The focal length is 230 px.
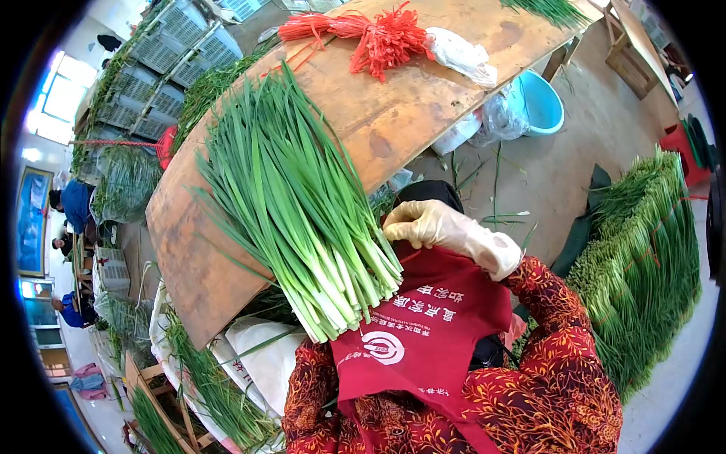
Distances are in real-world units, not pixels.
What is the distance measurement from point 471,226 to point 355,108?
0.251 meters

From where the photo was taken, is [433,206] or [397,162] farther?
[397,162]

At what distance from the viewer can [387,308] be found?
34.1 cm

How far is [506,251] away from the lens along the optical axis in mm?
243

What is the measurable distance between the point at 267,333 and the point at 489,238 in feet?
1.465

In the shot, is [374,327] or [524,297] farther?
[374,327]

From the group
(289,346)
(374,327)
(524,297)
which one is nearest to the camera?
(524,297)

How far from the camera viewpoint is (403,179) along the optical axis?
0.729m

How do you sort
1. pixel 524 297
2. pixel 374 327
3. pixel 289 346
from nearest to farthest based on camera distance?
pixel 524 297, pixel 374 327, pixel 289 346

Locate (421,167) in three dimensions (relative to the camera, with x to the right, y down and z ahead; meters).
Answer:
(0.182, -0.208, 0.801)

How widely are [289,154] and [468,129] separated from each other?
63.2cm

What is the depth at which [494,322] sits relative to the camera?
33.5 cm

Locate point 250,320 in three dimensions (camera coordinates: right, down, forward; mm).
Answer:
(-273, 215, 443)

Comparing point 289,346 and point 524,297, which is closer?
point 524,297

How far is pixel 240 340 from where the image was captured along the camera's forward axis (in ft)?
1.324

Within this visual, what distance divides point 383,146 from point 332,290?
215mm

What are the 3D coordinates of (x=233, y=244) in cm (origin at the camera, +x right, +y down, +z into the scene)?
(-24.5, 3.4, 36.2)

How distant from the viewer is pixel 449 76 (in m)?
0.314

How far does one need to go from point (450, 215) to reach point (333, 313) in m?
0.173

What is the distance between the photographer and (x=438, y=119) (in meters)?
0.312

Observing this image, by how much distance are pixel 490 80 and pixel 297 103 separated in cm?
32.8

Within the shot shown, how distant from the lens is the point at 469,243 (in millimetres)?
252

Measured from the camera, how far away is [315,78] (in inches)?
14.26
